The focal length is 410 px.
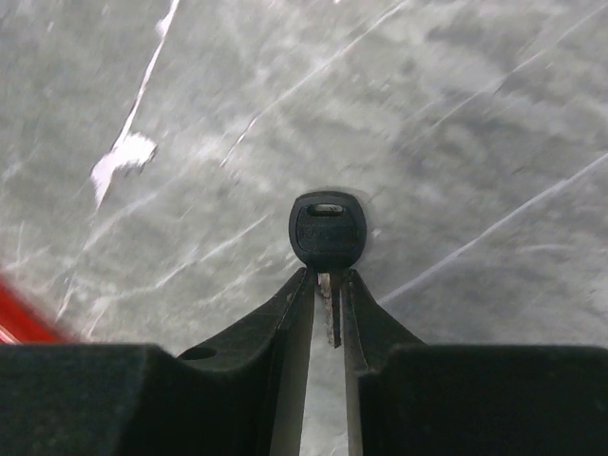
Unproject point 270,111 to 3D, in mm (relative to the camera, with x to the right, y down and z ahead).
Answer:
(-11, -38, 136)

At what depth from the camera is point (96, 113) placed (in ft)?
0.480

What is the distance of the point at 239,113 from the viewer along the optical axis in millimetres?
138

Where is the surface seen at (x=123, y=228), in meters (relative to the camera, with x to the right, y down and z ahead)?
(-0.067, 0.000, 0.160)

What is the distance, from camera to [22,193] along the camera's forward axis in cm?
16.2

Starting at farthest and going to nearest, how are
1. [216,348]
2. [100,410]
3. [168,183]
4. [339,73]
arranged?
1. [168,183]
2. [339,73]
3. [216,348]
4. [100,410]

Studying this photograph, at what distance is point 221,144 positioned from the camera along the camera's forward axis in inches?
5.63

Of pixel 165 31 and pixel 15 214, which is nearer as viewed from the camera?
pixel 165 31

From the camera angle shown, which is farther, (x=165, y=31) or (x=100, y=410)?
(x=165, y=31)

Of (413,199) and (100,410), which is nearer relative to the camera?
(100,410)

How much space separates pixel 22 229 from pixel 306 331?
12.3cm

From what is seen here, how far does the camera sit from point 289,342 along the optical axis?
0.270 ft

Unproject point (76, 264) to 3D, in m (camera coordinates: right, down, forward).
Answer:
(-0.088, 0.014, 0.169)

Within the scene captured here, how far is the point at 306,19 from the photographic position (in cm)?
12.5

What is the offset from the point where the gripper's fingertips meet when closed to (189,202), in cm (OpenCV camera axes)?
(-4.9, -2.7, 0.3)

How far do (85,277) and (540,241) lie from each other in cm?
17.2

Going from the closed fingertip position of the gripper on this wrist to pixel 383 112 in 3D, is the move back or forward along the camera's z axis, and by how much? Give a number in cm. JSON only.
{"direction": "back", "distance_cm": 1.9}

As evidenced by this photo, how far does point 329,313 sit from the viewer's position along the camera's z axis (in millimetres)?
157

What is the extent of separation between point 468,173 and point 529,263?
41mm

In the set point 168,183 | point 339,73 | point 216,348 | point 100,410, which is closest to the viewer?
point 100,410

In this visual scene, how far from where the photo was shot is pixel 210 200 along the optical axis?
0.494ft

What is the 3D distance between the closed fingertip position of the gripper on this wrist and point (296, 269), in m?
0.014

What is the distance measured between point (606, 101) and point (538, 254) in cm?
5.4

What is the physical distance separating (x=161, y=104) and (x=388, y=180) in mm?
80

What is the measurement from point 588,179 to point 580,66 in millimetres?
36

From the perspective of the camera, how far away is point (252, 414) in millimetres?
54

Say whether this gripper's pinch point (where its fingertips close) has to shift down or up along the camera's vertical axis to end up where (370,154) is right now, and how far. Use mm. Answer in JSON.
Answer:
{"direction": "up", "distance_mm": 42}
